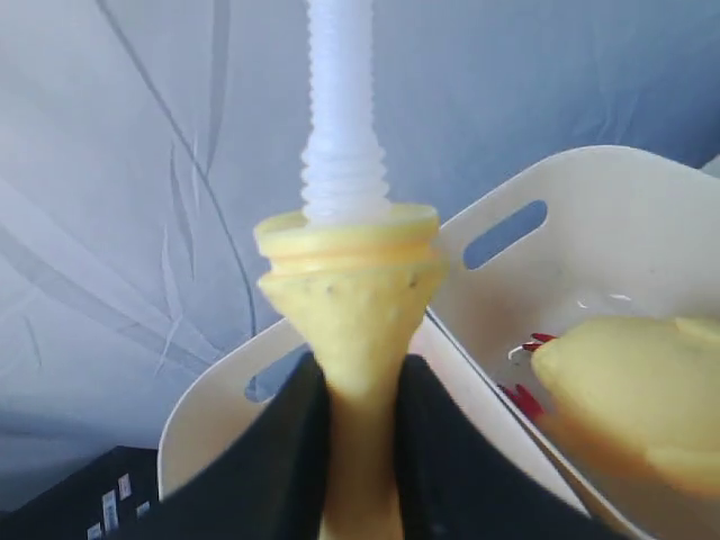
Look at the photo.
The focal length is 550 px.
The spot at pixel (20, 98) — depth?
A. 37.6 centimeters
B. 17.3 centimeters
A
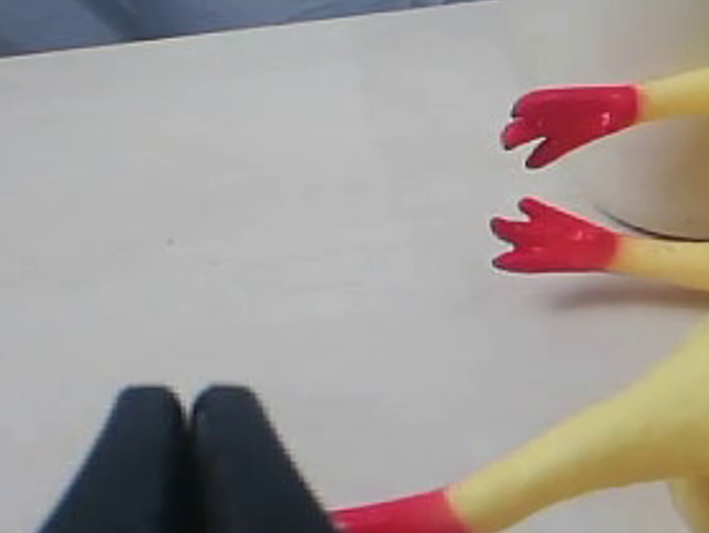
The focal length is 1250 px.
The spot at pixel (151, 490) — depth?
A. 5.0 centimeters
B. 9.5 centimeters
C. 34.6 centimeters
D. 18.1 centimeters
B
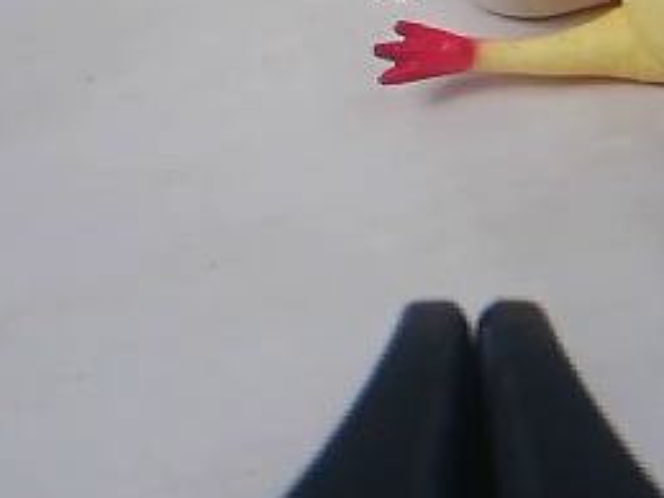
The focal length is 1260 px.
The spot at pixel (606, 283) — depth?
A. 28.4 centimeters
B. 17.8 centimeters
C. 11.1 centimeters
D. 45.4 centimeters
D
